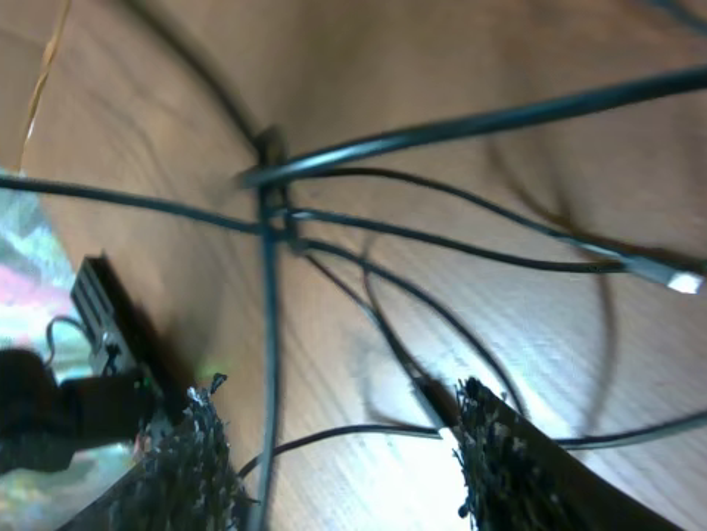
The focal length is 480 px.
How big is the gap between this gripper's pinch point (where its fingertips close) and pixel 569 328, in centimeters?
18.3

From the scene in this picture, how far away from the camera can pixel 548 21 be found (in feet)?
0.840

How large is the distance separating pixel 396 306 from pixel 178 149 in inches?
11.51

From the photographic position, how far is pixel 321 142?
0.348 m

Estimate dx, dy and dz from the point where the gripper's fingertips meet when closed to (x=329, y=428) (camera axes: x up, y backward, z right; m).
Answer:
(-0.077, -0.233, -0.012)

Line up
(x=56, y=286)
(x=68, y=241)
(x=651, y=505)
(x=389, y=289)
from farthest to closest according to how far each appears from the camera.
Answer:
(x=56, y=286), (x=68, y=241), (x=389, y=289), (x=651, y=505)

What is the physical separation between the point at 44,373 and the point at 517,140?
371 millimetres

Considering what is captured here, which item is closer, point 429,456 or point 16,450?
point 429,456

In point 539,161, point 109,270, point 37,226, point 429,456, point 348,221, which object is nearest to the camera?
point 539,161

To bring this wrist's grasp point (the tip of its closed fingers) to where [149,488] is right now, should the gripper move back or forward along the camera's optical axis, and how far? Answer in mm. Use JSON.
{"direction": "back", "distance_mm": 30}

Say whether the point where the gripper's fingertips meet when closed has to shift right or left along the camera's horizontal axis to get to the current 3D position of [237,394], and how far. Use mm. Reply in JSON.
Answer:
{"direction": "left", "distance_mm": 90}

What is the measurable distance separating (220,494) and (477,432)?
0.166ft

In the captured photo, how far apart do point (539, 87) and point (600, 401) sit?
0.161 m

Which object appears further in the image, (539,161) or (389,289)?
(389,289)

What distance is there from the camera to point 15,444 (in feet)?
1.040

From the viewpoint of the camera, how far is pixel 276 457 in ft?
1.168

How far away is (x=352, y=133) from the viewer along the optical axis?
0.331 m

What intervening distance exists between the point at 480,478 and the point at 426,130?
0.252 metres

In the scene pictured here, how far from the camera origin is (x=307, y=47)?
36.4 cm

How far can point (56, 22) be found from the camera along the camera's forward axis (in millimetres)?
677

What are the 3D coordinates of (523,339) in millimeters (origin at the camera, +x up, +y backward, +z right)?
(-39, -253, 88)

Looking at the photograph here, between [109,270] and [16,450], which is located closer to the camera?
[16,450]

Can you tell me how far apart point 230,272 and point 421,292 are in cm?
18.4

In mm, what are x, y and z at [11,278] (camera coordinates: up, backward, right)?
(-24, -874, -653)

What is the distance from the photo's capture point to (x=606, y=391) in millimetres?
229

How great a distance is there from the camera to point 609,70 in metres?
0.237

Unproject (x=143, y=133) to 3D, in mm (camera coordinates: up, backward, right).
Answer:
(144, -508, -229)
